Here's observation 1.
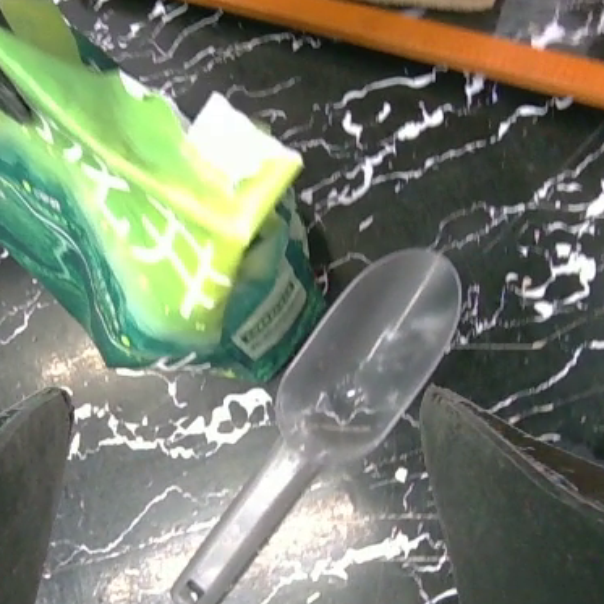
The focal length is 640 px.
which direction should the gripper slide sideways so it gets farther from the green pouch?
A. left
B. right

B

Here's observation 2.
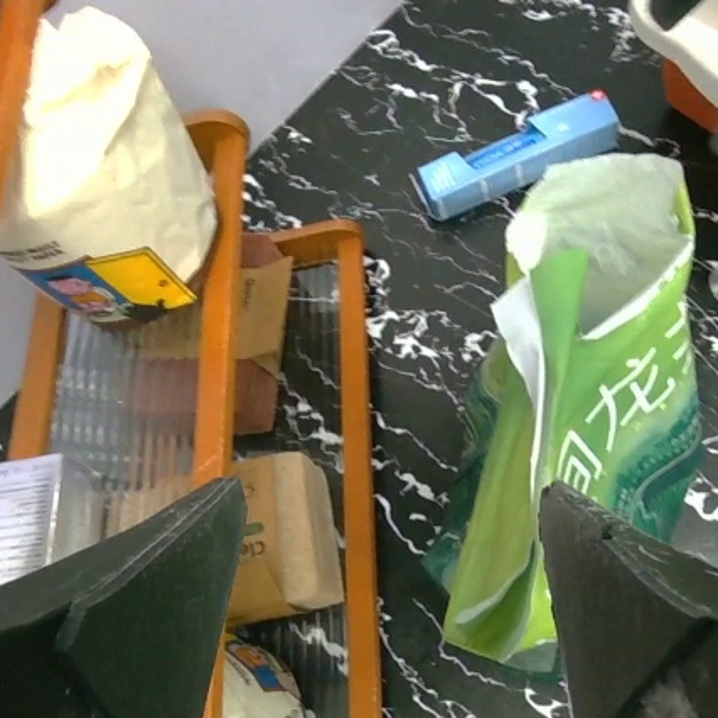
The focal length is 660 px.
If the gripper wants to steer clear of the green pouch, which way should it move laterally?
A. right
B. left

B

